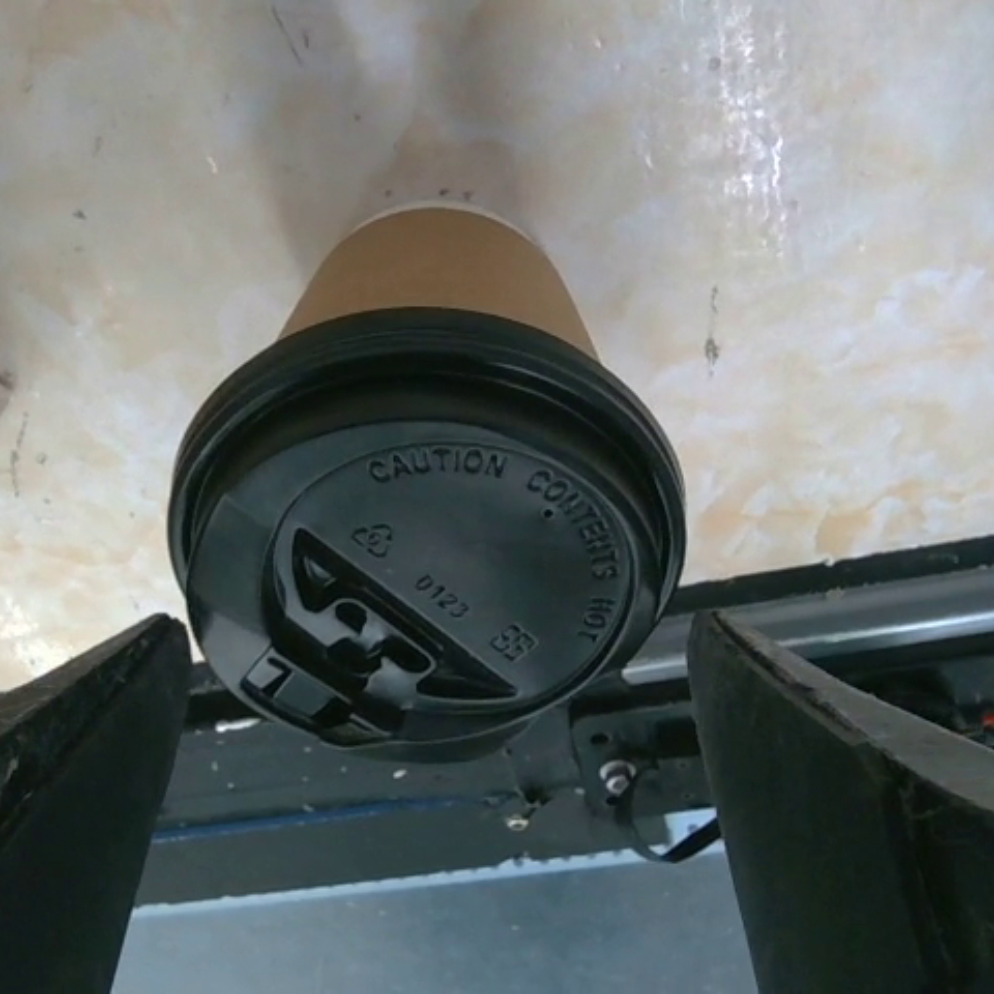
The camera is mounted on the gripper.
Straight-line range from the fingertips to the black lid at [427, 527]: 20 mm.
